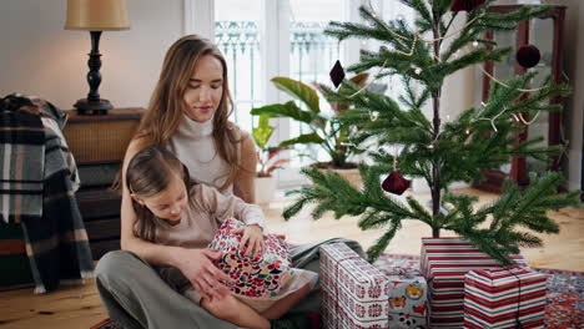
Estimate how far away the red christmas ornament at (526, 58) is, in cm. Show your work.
Opposite edges: (515, 56), (541, 56)
Actual span ≈ 7.2 cm
Span in pixels = 541 − 515 = 26 px
Focal length ≈ 720 px
Distance = focal length × actual span ÷ span in pixels = 720 × 7.2 ÷ 26 = 199.4 cm
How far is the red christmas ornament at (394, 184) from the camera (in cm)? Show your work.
Opposite edges: (386, 177), (405, 191)
Actual span ≈ 6.6 cm
Span in pixels = √((405 − 386)² + (191 − 177)²) = 24 px
Distance = focal length × actual span ÷ span in pixels = 720 × 6.6 ÷ 24 = 198.0 cm
